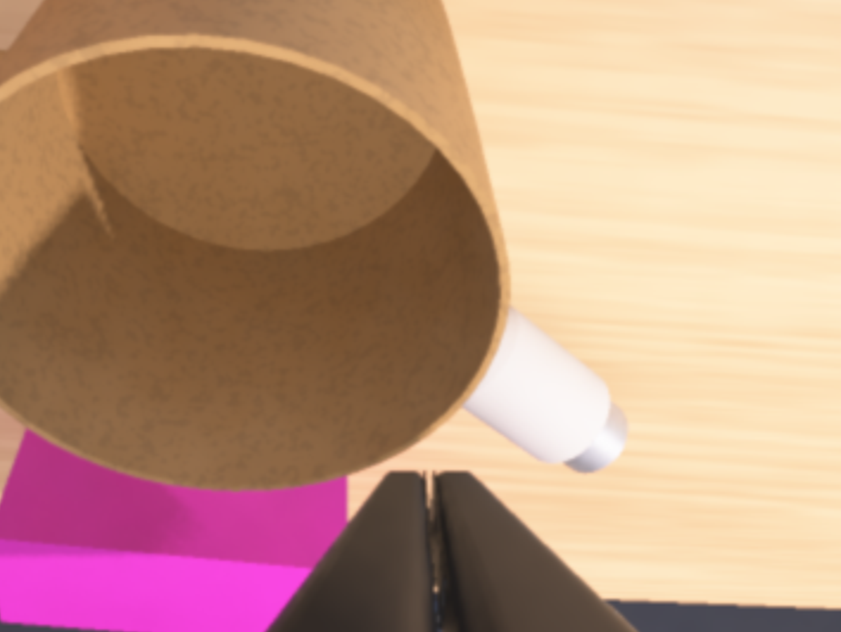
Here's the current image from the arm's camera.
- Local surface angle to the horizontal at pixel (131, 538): 89 degrees
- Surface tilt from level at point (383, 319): 90 degrees
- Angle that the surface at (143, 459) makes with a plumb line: 1 degree
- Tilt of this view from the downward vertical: 42 degrees
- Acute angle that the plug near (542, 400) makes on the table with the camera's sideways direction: 47 degrees
